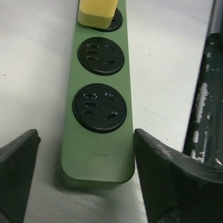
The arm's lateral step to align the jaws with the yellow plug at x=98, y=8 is 1 cm right.
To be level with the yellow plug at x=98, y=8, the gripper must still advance 7 cm.
